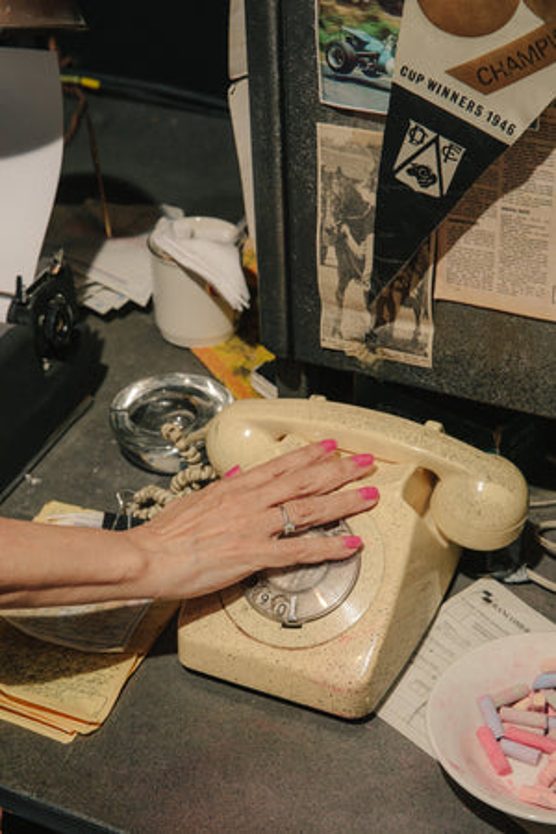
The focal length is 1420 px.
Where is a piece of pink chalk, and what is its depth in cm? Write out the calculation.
Pixel: (493, 751)
Opposite edges: (480, 727), (506, 775)
Apparent size = √((506 - 480)² + (775 - 727)²) = 55 px
True size ≈ 3.8 cm
Distance = focal length × true size / apparent size = 1420 × 3.8 / 55 = 98.1 cm
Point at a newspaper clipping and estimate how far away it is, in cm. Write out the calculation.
Pixel: (354, 260)
Opposite edges: (332, 126), (390, 358)
Apparent size = √((390 - 332)² + (358 - 126)²) = 239 px
True size ≈ 18.0 cm
Distance = focal length × true size / apparent size = 1420 × 18.0 / 239 = 106.9 cm
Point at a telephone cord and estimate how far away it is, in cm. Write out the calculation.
Pixel: (180, 480)
Opposite edges: (141, 519), (202, 440)
Apparent size = √((202 - 141)² + (519 - 440)²) = 100 px
True size ≈ 8.2 cm
Distance = focal length × true size / apparent size = 1420 × 8.2 / 100 = 116.4 cm
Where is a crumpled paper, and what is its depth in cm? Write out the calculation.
Pixel: (206, 254)
Opposite edges: (162, 217), (249, 293)
Apparent size = √((249 - 162)² + (293 - 217)²) = 116 px
True size ≈ 10.6 cm
Distance = focal length × true size / apparent size = 1420 × 10.6 / 116 = 129.8 cm
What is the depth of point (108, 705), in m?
1.023
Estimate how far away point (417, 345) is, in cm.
108.9
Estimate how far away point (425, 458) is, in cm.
106.2
